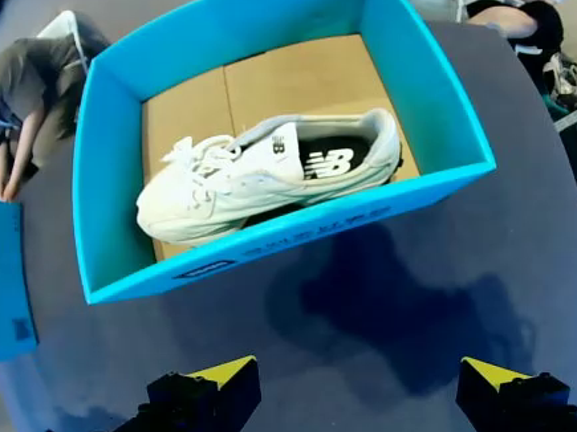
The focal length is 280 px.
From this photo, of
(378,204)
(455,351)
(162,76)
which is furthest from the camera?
(162,76)

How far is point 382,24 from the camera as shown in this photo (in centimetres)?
28.4

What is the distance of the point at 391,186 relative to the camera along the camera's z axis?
183 millimetres

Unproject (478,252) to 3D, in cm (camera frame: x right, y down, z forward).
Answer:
(24.0, 4.1, 29.5)

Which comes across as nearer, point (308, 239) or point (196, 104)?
point (308, 239)

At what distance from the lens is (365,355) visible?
11.46 inches

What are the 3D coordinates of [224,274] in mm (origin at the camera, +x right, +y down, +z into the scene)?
(-79, 68, 328)

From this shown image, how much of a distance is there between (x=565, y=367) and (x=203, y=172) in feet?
1.965

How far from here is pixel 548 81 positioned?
911 millimetres

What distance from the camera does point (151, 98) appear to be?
385mm

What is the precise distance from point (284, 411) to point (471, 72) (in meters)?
0.583

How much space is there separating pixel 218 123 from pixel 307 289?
0.247 metres

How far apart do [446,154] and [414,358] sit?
244 millimetres

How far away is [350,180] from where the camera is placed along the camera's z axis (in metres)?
0.233

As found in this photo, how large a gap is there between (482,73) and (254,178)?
0.421 metres

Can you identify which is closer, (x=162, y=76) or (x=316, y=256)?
(x=316, y=256)

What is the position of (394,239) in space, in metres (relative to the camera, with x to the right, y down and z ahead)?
(0.124, 0.026, 0.312)

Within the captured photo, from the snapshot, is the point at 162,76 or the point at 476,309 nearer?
the point at 476,309

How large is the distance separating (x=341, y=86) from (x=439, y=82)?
15.9cm

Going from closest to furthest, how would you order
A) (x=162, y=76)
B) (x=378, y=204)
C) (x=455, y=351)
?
(x=378, y=204)
(x=455, y=351)
(x=162, y=76)

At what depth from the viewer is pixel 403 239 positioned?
310 mm

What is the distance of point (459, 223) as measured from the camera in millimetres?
305

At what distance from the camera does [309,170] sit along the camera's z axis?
0.290 meters
